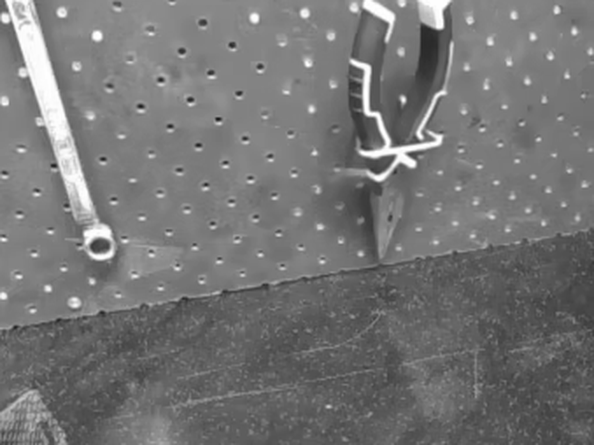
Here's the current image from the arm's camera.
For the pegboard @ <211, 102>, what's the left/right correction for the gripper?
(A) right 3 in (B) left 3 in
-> (B) left 3 in
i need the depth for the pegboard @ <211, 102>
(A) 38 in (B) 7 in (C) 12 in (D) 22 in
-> (C) 12 in
